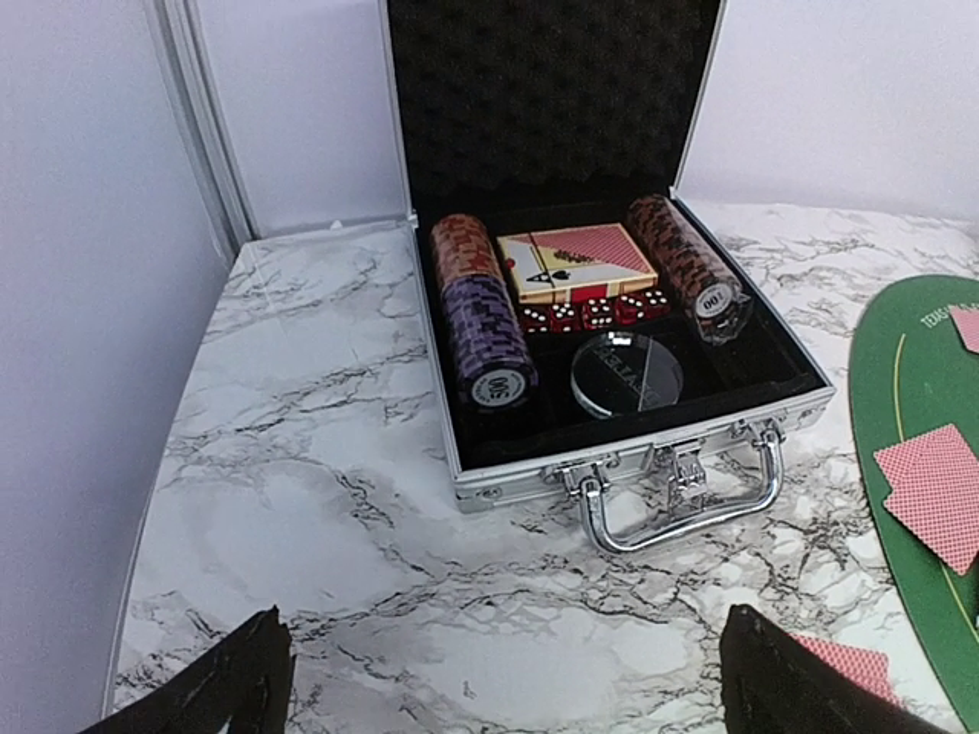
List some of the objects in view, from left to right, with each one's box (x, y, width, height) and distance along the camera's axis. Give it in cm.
- silver poker case: [385, 0, 450, 554]; 29.6 cm
- purple poker chip: [442, 275, 96, 136]; 24.1 cm
- playing card box: [497, 223, 161, 83]; 31.9 cm
- red die: [519, 306, 32, 27]; 29.3 cm
- red die: [549, 303, 31, 30]; 29.4 cm
- red die: [581, 298, 32, 32]; 29.6 cm
- red die: [615, 291, 55, 35]; 29.8 cm
- green poker mat: [849, 275, 130, 456]; 28.1 cm
- red playing card: [873, 431, 62, 58]; 23.5 cm

